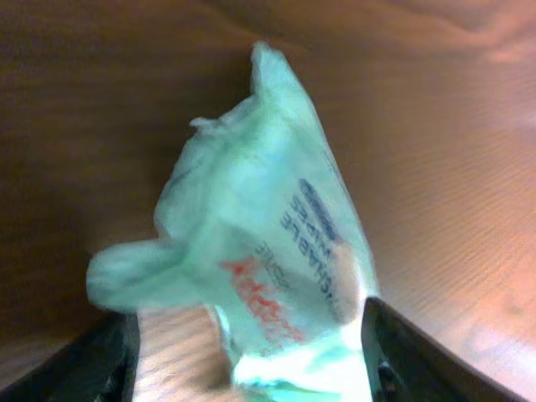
> Along the approach direction, how far must the gripper still advance to reach the teal packet? (Unit: centimetres) Just the number.
1.3
> To point the jaws dead-on at the teal packet, how much should they move horizontally and vertically in the gripper's own frame? (Unit: centimetres) Just the number. Count left and up as positive.
-0.4, 1.5
